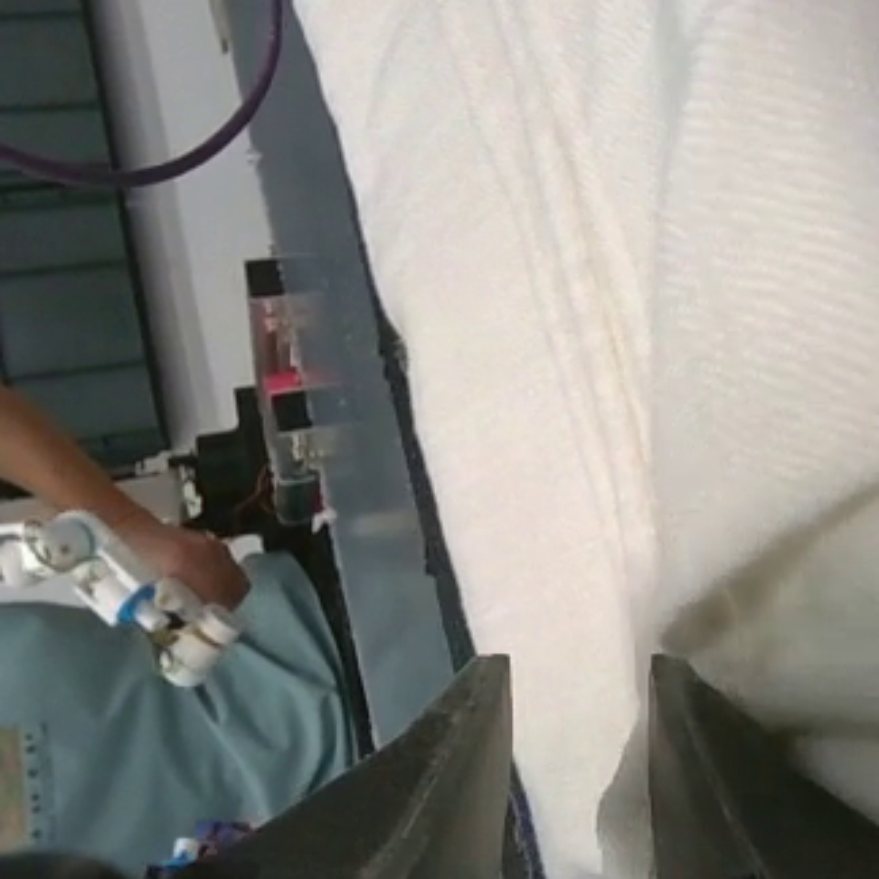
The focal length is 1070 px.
1. gripper to the cream-white soft cloth napkin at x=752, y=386: go left or go right?
Right, as far as I can tell.
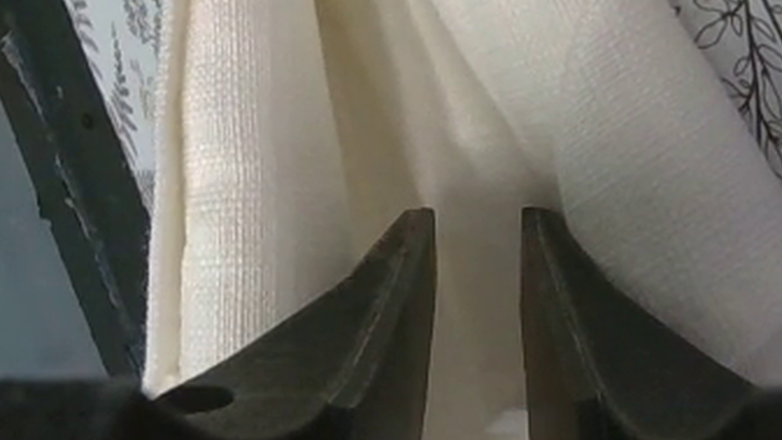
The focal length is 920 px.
2. gripper to the cream-white soft cloth napkin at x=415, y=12: go left or go right?
Left, as far as I can tell.
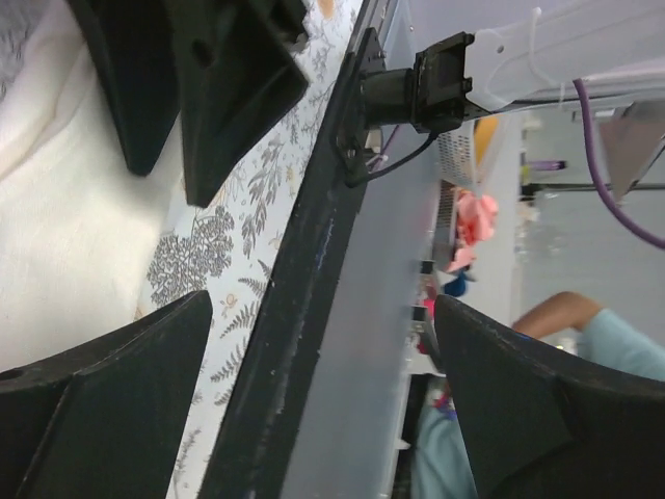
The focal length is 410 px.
3. gripper to the cream-white soft cloth napkin at x=81, y=220: go left or go right?
Left, as far as I can tell.
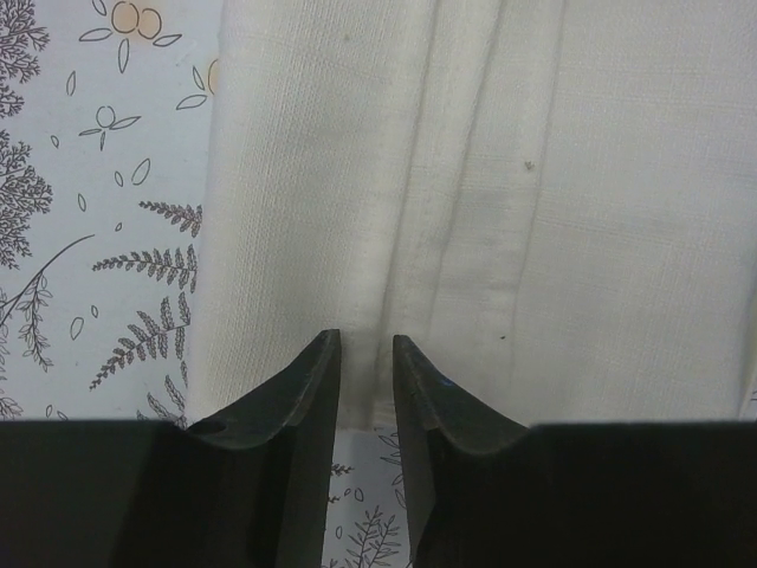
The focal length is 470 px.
4. gripper to the cream-white soft cloth napkin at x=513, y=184: go left or go right?
Right, as far as I can tell.
